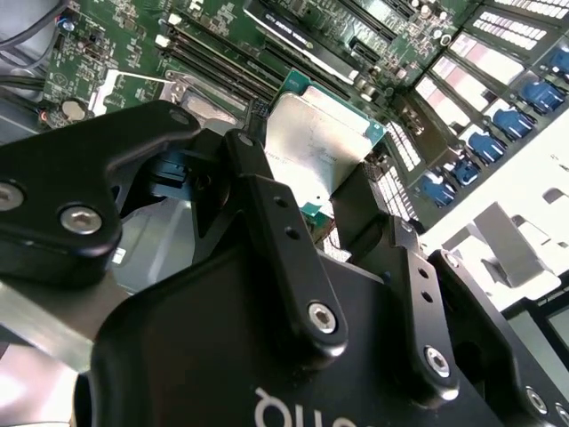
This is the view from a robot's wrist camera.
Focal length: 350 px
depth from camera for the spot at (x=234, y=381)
58 millimetres
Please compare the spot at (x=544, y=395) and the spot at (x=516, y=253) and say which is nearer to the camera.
the spot at (x=544, y=395)
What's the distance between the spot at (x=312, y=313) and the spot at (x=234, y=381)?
19 millimetres
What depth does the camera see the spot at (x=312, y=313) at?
67 millimetres
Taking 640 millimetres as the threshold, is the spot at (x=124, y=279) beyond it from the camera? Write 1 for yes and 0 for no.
0
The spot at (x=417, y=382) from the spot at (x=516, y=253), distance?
312 millimetres
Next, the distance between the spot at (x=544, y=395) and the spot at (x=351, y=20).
284 millimetres
